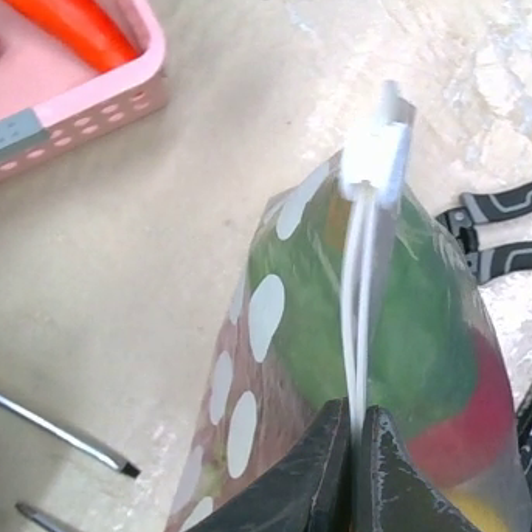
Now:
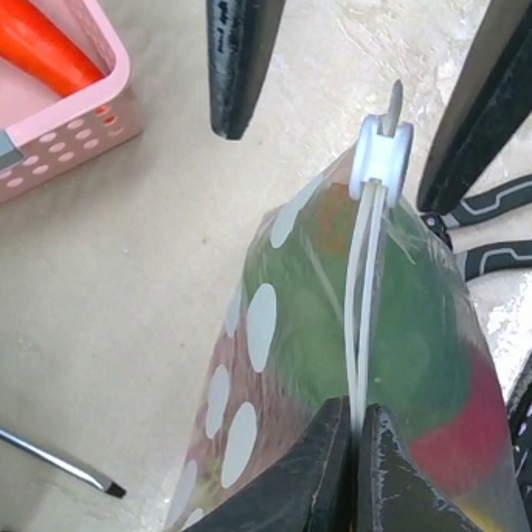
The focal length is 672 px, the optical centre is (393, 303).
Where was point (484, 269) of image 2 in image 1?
[510, 267]
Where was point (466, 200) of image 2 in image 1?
[496, 196]
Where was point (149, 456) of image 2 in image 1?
[164, 437]
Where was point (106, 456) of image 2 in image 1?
[121, 435]
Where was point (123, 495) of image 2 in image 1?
[137, 475]
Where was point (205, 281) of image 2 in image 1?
[226, 264]
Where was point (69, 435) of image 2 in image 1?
[84, 412]
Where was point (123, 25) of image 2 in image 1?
out of view
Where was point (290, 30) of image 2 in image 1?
[326, 3]
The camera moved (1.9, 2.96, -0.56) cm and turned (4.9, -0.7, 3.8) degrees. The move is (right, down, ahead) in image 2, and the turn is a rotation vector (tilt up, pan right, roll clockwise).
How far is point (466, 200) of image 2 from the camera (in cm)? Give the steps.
In image 1: (496, 196)
Lens distortion: small
Corrected for the turn = (496, 196) rotated by (-4.9, 0.7, -3.8) degrees = (498, 247)
Shift in y = 247 - 200 = 47 px
Pixels from centre = 247 - 303 = -56 px
Depth = (focal length * move down - pixels from centre * move ahead) / shift = (672 * 2.96 - (-56) * (-0.56)) / 47 = (1989.12 - 31.36) / 47 = 1957.76 / 47 = 41.7 cm
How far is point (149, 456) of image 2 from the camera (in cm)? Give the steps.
In image 1: (164, 437)
Lens distortion: small
Corrected for the turn = (164, 437) rotated by (-4.9, 0.7, -3.8) degrees = (180, 512)
Shift in y = 512 - 456 = 56 px
Pixels from centre = 512 - 303 = 209 px
Depth = (focal length * move down - pixels from centre * move ahead) / shift = (672 * 2.96 - 209 * (-0.56)) / 56 = (1989.12 - (-117.04)) / 56 = 2106.16 / 56 = 37.6 cm
